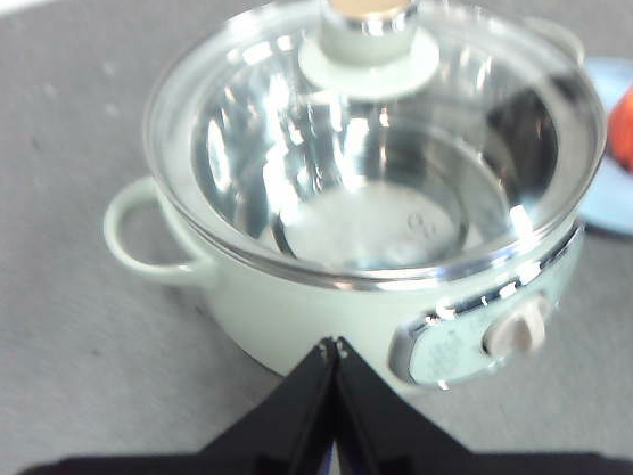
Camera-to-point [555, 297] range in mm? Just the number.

267

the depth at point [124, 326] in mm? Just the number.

372

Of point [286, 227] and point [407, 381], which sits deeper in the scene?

point [286, 227]

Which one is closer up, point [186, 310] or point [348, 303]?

point [348, 303]

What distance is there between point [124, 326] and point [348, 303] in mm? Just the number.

212

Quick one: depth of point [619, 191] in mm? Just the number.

409

